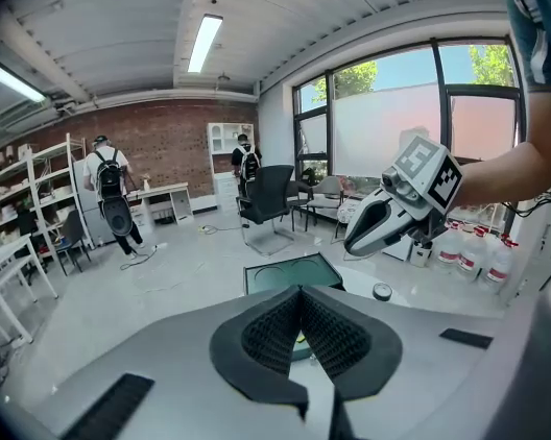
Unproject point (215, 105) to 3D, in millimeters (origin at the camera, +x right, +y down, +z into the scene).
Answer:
(-1539, -2710, 3229)

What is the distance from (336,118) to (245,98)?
7.779ft

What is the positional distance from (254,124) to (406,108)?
140.31 inches

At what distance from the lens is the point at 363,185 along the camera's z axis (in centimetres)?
244.2

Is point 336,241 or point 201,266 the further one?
point 336,241

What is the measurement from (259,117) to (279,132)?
102.2 cm

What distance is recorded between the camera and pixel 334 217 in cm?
269.4

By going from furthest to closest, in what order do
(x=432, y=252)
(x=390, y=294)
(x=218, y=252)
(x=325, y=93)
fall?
(x=325, y=93), (x=218, y=252), (x=432, y=252), (x=390, y=294)

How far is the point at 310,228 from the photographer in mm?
2604

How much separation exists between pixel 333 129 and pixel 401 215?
3.040m

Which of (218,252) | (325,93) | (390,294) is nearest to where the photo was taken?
(390,294)

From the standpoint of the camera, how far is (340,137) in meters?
2.481

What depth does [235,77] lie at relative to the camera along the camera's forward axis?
283.0cm

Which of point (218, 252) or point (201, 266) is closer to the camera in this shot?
point (201, 266)

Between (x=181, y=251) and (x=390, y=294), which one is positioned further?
(x=181, y=251)

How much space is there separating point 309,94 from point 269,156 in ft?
5.923

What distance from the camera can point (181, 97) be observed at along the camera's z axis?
8.903ft

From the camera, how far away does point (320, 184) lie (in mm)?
2529

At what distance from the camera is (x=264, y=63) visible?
7.646 feet

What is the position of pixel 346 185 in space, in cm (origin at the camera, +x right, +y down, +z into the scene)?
(134.4, -66.1, 273.8)

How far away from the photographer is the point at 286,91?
9.341ft

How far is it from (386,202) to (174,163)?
410.8 cm

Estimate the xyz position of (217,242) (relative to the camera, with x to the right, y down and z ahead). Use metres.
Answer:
(-0.869, 0.339, 2.347)
